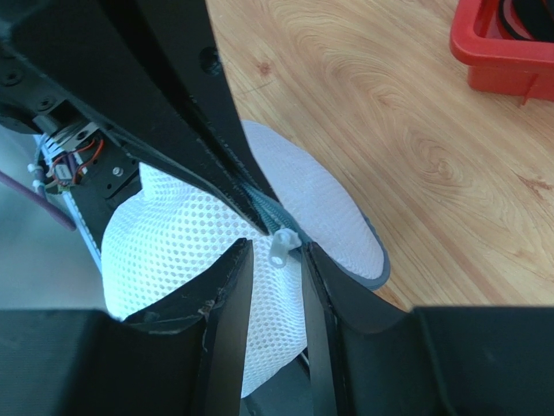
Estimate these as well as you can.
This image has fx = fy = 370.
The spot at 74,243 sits 42.4 cm from the camera.
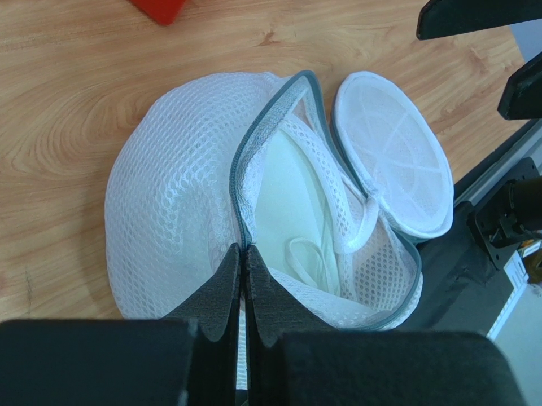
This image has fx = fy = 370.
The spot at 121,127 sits 22.0 cm from the camera.
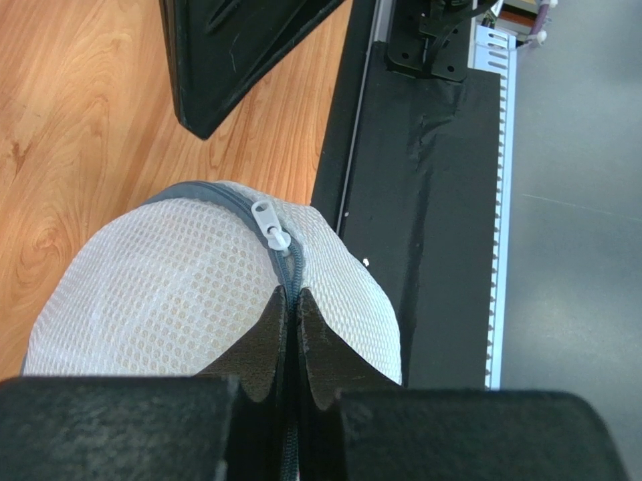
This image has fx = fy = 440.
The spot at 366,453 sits 3.1 cm from the camera.
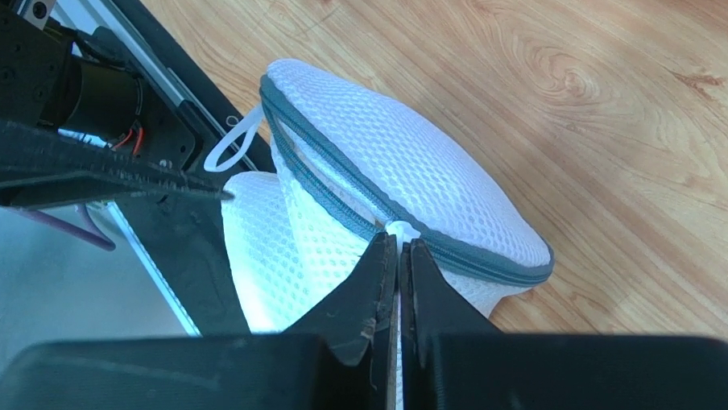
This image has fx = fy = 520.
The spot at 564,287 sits 28.3 cm from the camera.
